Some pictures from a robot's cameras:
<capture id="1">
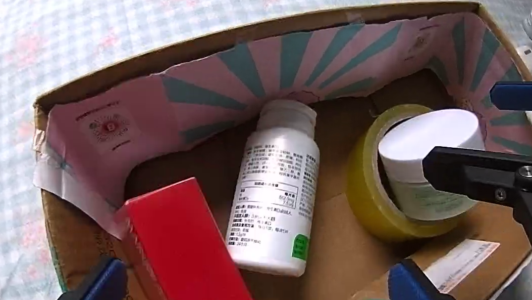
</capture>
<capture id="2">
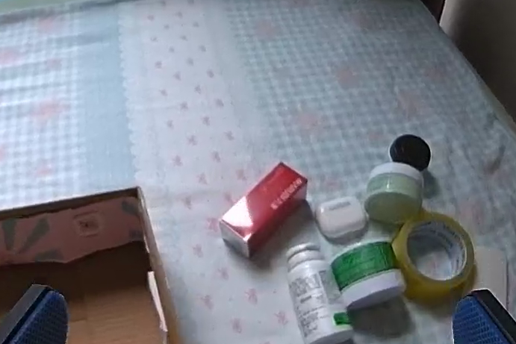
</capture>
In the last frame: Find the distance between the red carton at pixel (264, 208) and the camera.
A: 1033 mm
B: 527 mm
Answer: B
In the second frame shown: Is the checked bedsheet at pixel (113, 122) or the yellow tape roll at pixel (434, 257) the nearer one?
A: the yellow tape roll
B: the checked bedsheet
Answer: A
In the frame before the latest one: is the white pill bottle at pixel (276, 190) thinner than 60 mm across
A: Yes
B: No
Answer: A
